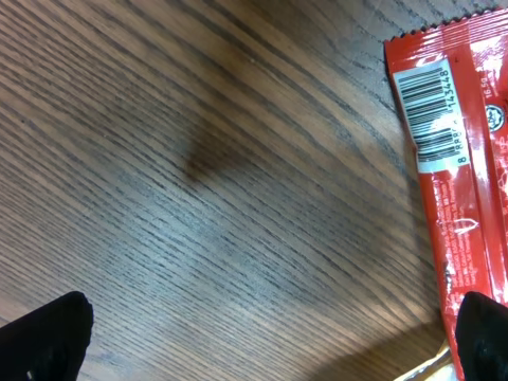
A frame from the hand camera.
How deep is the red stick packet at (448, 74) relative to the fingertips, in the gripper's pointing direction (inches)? 1.4
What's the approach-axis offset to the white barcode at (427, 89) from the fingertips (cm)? 3.6
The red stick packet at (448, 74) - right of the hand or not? Yes
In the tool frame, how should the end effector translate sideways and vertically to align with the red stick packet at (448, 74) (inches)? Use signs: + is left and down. (-2.1, -2.3)
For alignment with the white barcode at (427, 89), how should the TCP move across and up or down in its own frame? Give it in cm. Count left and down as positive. (-4.9, -5.4)
